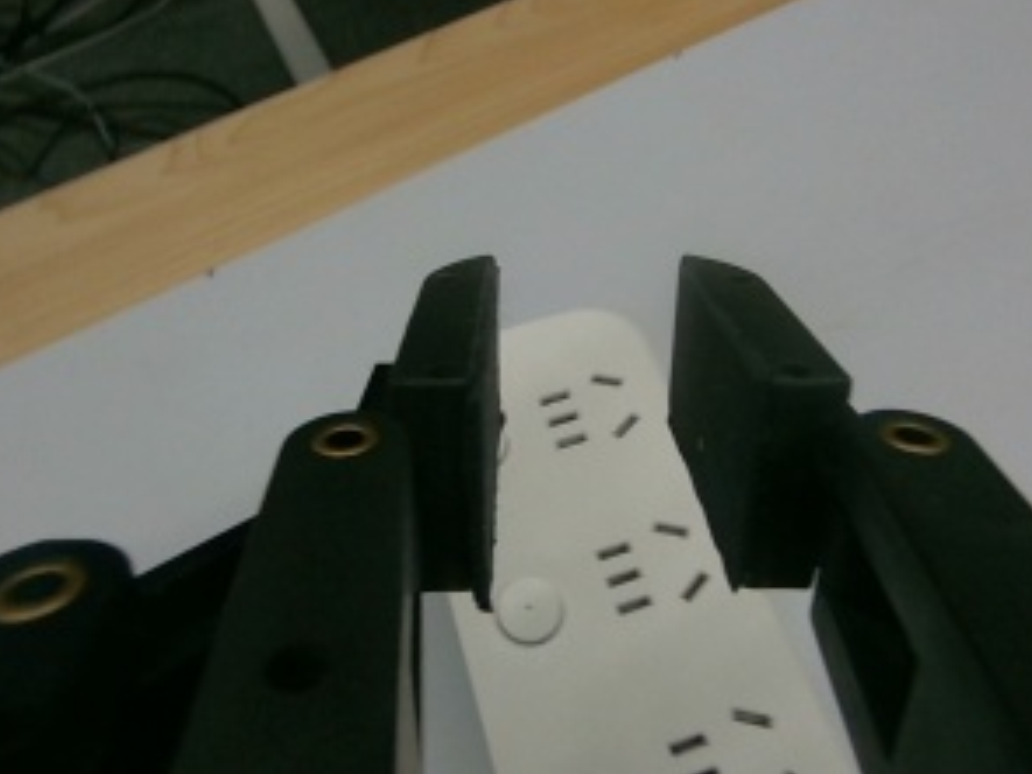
Would you mind estimating how wide the round white button located at 526,611 is, in mm? Number only.
=> 14
